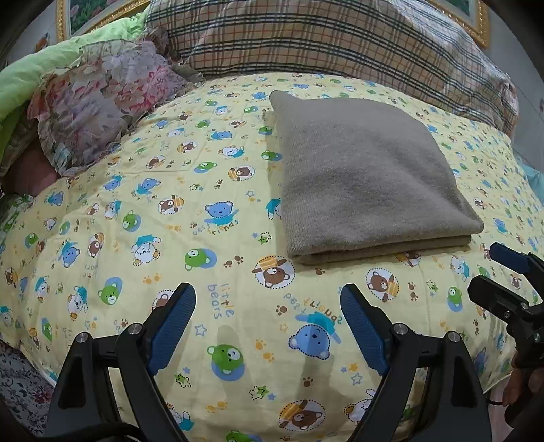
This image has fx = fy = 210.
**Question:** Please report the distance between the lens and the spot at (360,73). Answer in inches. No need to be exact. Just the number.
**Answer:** 17

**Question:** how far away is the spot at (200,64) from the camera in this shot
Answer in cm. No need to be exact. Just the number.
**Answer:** 47

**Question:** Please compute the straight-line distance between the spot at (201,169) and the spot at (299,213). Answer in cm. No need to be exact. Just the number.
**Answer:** 16

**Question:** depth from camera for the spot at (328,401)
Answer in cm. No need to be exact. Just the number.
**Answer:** 11

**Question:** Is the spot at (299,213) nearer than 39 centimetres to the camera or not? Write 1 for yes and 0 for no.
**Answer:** 1

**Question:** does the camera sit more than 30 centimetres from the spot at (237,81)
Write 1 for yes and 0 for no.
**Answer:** 1

